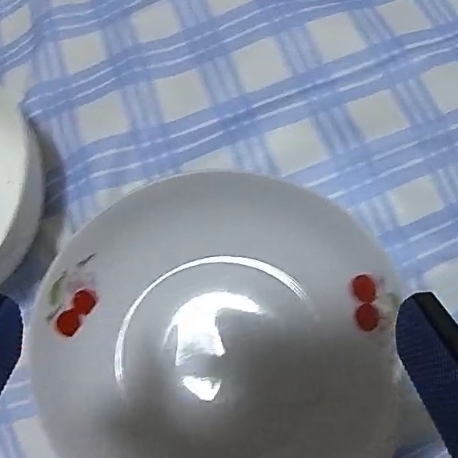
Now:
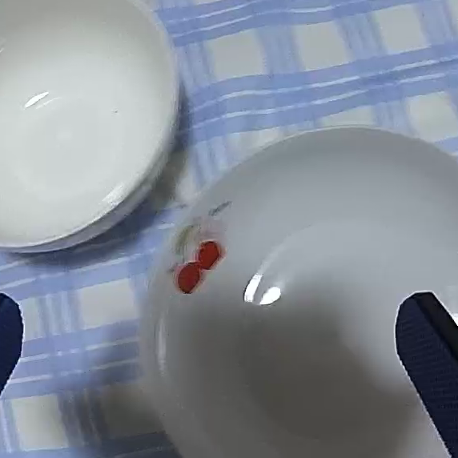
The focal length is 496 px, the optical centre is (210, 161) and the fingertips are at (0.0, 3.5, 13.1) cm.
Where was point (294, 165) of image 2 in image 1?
[147, 215]
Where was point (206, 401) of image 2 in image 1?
[97, 433]
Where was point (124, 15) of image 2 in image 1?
out of view
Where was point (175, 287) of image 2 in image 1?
[56, 332]
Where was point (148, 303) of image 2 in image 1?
[32, 349]
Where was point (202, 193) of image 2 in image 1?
[65, 249]
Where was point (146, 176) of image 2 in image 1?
[6, 241]
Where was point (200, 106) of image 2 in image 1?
[72, 169]
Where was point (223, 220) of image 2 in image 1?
[92, 270]
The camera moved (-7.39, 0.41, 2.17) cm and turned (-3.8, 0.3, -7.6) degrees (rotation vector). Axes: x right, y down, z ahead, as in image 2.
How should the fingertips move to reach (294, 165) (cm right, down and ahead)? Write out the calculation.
Match in image 1: (147, 215)
Lens distortion: small
With the camera's turn undone = (147, 215) rotated by (3.8, -0.3, 7.6) degrees = (140, 173)
Shift in x = 140 - 294 = -154 px
Pixels from centre = 140 - 210 = -70 px
Depth = (focal length × move right - pixels from centre × move ahead) / shift = (496 × (-7.39) - (-70) × 2.17) / (-154) = (-3665.44 - (-151.9)) / (-154) = -3513.54 / (-154) = 22.8 cm
Right of the camera = (x - centre x) × depth / focal length = (294 - 210) × 22.8 / 496 = 3.9 cm
Down from the camera = (y - centre y) × depth / focal length = (165 - 161) × 22.8 / 496 = 0.2 cm
Offset = (right, down, depth) - fingertips = (3.9, 0.2, 22.8) - (0.0, 3.5, 13.1) = (3.9, -3.3, 9.7) cm
Between the fingers? no
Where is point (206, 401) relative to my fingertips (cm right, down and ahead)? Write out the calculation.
Match in image 1: (97, 433)
Lens distortion: too large to triangulate
Depth by eye ≈ 20.4 cm
Right of the camera ≈ -0.2 cm
Down from the camera ≈ 10.8 cm
Offset = (right, down, depth) - fingertips = (-0.2, 10.8, 20.4) - (0.0, 3.5, 13.1) = (-0.2, 7.3, 7.3) cm
Between the fingers? no
